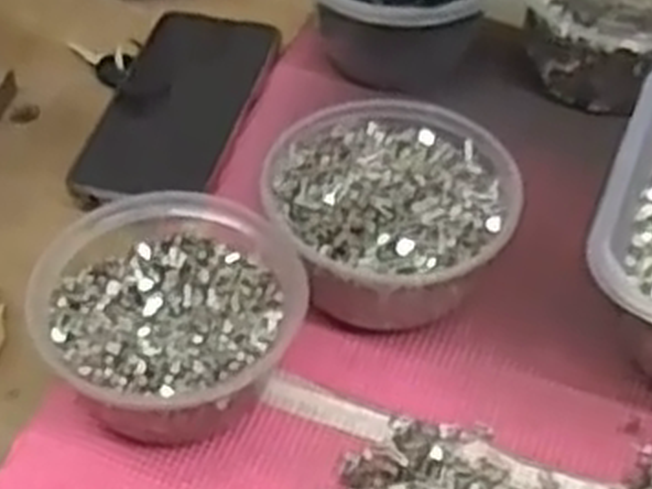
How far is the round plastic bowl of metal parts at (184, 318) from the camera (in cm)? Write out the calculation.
Edge pixels: (25, 311), (307, 311)
Physical size ~ 12.6 cm
Size in the image = 307 - 25 = 282 px
Focal length ~ 1180 px
Depth = focal length * physical size / size in the image = 1180 * 12.6 / 282 = 52.7 cm
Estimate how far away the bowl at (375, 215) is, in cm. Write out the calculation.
Edge pixels: (261, 206), (523, 206)
Physical size ~ 12.4 cm
Size in the image = 523 - 261 = 262 px
Depth = focal length * physical size / size in the image = 1180 * 12.4 / 262 = 55.8 cm
